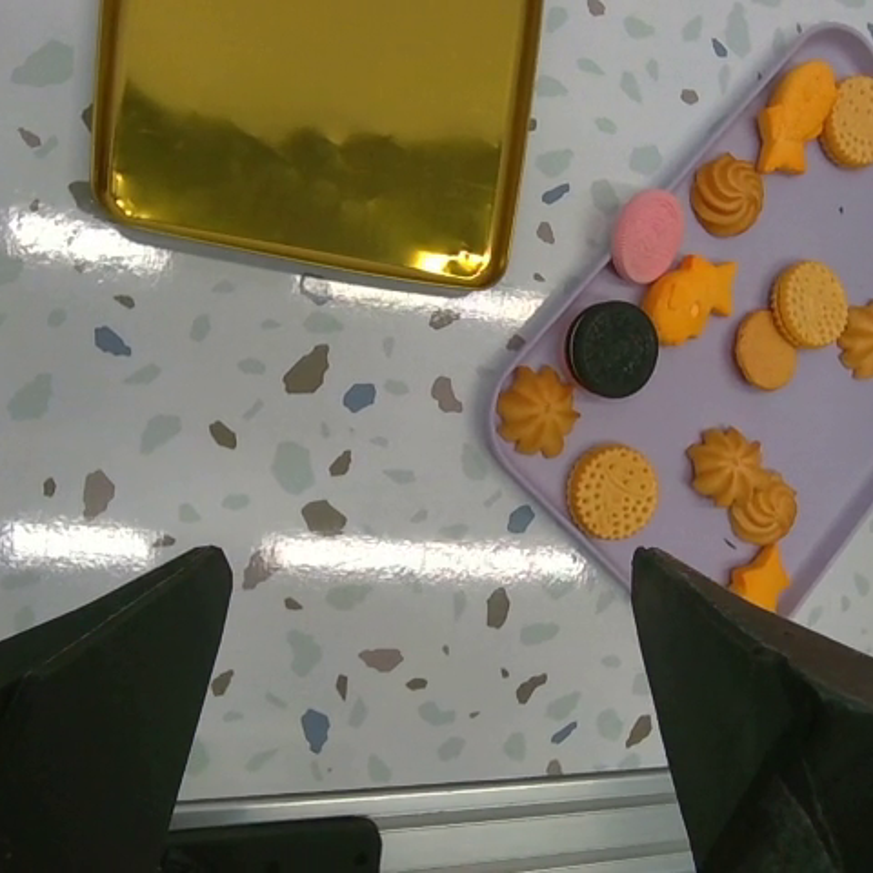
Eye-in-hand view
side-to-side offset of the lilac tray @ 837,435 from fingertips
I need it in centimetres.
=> right by 22.3 centimetres
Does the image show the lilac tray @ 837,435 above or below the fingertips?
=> above
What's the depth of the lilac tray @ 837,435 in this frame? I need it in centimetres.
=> 40.6 centimetres
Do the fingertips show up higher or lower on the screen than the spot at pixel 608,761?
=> higher
